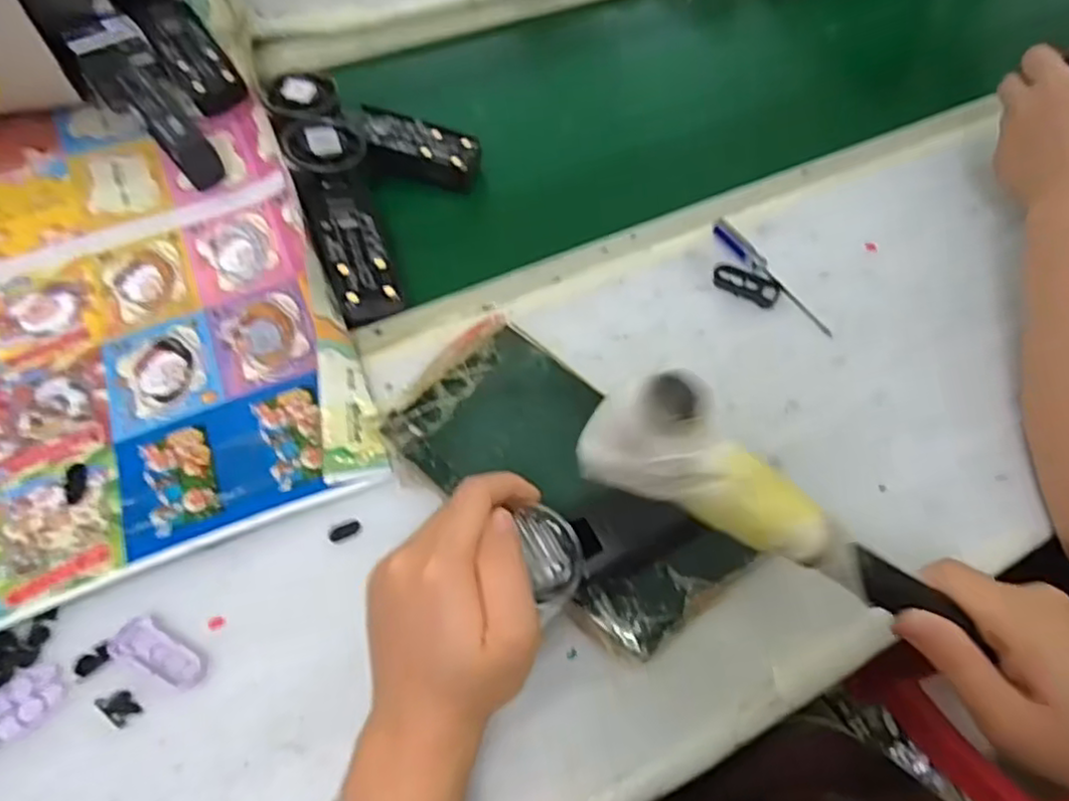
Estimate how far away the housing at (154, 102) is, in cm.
54.7
